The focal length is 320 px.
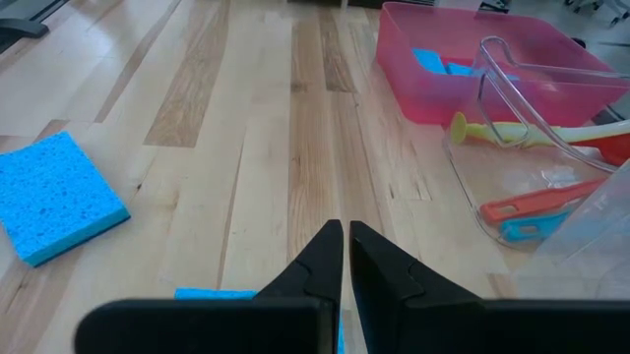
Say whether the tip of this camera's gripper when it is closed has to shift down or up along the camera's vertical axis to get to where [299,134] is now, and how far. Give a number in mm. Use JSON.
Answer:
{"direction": "up", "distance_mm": 67}

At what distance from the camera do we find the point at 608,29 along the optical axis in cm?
339.9

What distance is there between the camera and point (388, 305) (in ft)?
0.219

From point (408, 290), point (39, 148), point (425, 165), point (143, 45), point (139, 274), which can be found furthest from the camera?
point (143, 45)

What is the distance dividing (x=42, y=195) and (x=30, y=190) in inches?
0.45

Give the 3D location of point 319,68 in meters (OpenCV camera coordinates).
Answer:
(0.008, -0.153, 0.436)

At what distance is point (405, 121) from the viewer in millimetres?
378

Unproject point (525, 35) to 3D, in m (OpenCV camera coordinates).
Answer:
(0.328, -0.224, 0.490)

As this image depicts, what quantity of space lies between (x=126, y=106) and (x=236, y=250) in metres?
0.212

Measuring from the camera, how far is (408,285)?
0.063 m

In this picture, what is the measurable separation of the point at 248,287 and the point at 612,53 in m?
4.122

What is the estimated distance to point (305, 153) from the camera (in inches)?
12.58

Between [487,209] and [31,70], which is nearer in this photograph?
[487,209]

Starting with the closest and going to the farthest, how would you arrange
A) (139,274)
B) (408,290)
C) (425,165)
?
1. (408,290)
2. (139,274)
3. (425,165)

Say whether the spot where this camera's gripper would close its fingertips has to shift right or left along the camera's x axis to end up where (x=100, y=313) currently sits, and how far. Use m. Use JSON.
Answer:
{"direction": "left", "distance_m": 0.035}

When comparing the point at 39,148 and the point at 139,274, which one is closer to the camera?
the point at 139,274

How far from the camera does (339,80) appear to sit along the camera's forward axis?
423mm

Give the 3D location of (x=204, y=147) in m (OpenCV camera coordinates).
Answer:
(-0.105, -0.031, 0.307)

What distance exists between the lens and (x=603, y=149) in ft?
1.068

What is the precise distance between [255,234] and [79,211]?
0.411 feet

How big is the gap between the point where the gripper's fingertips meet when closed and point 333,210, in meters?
0.167

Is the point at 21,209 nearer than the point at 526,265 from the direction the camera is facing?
Yes

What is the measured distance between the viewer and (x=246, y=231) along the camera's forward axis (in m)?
0.251

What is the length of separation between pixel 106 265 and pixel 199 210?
7.3 centimetres

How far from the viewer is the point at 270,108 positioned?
1.185ft

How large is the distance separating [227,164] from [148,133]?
0.089m

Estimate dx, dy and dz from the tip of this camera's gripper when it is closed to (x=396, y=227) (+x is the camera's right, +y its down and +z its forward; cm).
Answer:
(6.0, 2.2, 16.3)
